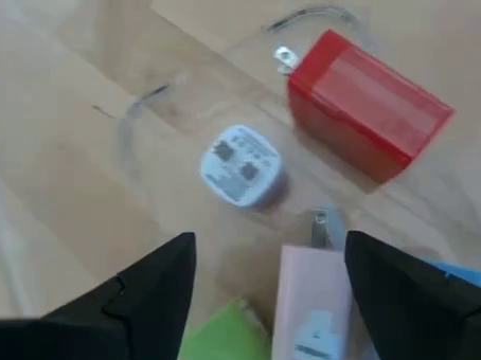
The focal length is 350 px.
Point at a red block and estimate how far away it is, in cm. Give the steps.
Location: (362, 109)
Endpoints: (298, 65), (421, 150)
Span in the image = √((421 − 298)² + (150 − 65)²) = 150 px
True span ≈ 5.3 cm
Depth = focal length × true span ÷ span in the image = 350 × 5.3 ÷ 150 = 12.4 cm
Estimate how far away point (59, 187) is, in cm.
20.2
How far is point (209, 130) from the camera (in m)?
0.19
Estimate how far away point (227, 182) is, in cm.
14.0
